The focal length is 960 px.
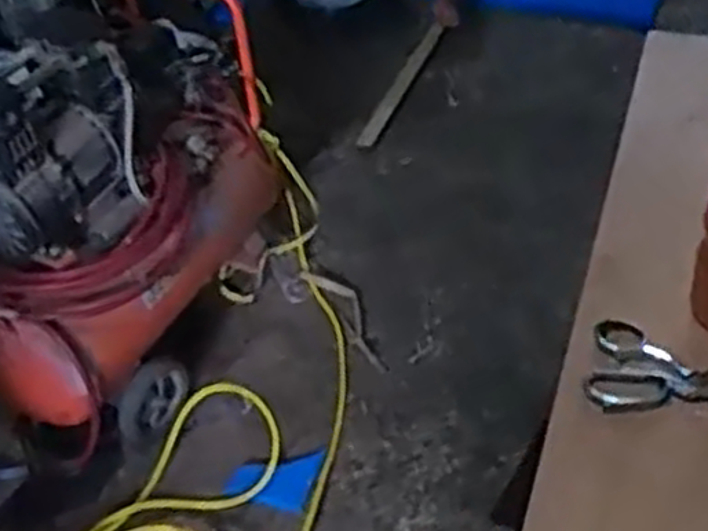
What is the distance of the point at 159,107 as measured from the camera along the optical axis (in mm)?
1671

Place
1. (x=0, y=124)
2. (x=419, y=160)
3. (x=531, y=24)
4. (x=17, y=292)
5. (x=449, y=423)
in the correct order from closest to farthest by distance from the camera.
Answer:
(x=0, y=124) < (x=17, y=292) < (x=449, y=423) < (x=419, y=160) < (x=531, y=24)

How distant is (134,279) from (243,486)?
1.236ft

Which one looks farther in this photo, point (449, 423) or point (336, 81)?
point (336, 81)

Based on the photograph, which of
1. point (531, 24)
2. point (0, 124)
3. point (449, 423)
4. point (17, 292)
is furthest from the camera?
point (531, 24)

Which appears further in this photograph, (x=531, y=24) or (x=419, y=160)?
(x=531, y=24)

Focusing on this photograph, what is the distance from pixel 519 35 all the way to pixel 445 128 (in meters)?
0.337

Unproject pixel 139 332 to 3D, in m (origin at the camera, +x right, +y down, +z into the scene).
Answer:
(-0.359, 0.111, 1.690)

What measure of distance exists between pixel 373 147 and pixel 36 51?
820mm

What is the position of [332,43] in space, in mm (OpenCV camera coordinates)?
(-49, -520, 2242)

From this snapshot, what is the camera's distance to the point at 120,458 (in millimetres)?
1647

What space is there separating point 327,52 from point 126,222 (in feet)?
2.754

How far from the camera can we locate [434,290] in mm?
1865

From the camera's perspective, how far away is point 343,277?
1864 mm

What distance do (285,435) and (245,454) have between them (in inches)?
3.03

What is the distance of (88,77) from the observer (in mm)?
1466

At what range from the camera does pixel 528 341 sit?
5.780ft

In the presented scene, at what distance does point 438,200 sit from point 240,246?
1.423 ft

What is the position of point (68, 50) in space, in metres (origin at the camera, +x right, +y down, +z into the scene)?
(-0.415, -0.316, 1.444)

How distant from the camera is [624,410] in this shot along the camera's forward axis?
2.768ft

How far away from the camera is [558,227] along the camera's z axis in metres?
1.951

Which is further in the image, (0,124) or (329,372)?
(329,372)

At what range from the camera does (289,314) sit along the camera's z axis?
5.991ft
